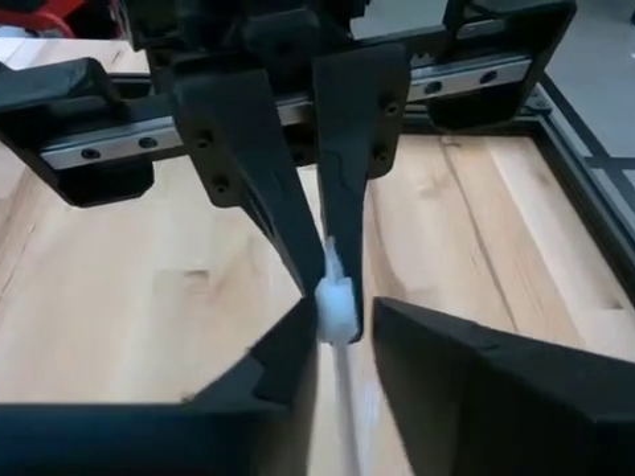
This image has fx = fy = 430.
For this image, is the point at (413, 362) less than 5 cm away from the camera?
no

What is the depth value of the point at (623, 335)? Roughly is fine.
31 cm

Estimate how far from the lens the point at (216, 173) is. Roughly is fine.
15 cm

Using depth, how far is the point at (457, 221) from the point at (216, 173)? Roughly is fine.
27 cm

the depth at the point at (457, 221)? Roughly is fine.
37 cm

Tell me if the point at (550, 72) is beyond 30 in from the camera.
yes

